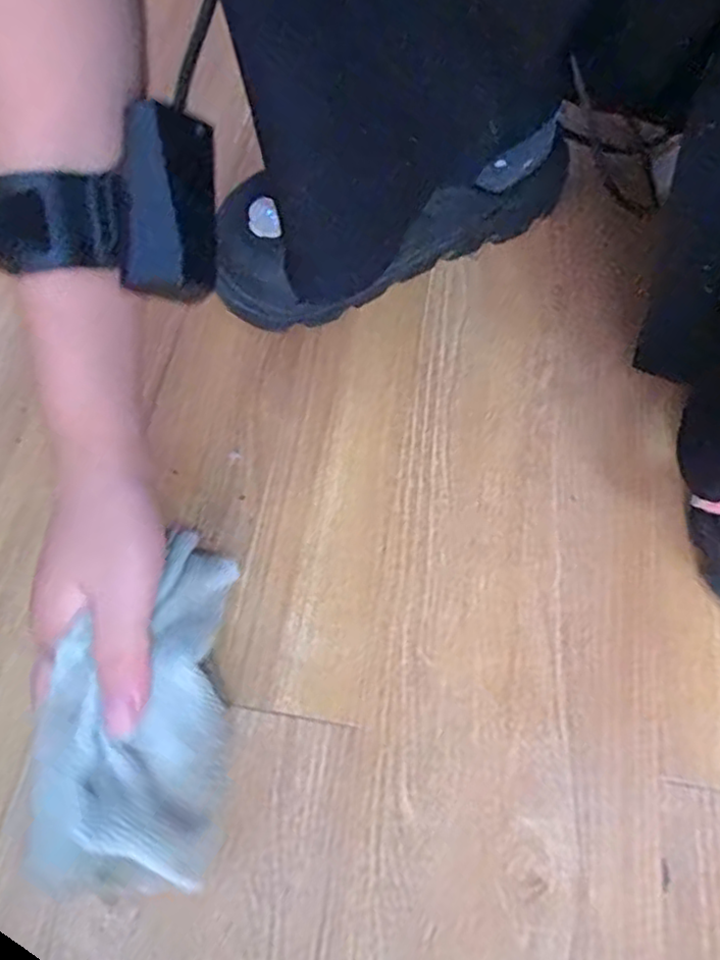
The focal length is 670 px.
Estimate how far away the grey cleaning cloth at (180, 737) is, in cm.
28.6
